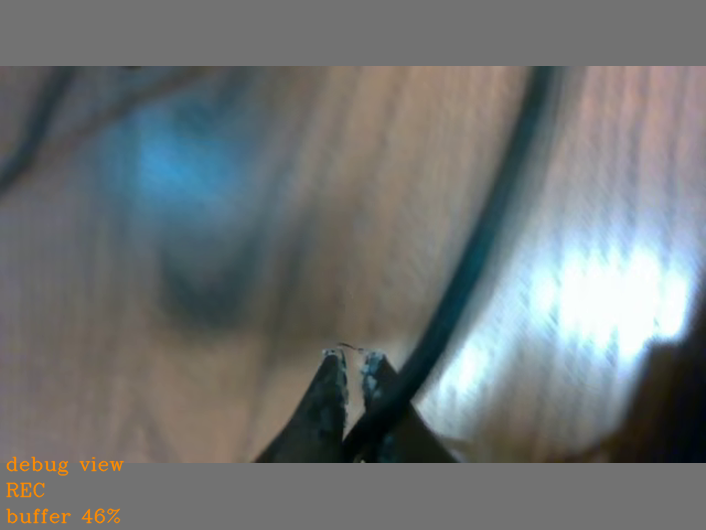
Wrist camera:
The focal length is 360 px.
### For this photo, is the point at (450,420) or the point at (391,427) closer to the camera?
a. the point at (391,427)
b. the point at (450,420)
a

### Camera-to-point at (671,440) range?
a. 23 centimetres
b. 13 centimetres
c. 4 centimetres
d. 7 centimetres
b

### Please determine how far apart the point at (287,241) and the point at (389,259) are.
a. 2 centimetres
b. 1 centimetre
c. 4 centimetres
c

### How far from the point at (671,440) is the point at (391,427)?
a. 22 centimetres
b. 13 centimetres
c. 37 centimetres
b

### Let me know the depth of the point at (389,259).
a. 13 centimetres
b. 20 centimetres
a

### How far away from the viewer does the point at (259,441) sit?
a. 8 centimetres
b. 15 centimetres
b

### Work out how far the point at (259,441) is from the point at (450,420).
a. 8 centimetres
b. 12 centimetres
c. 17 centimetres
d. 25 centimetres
a

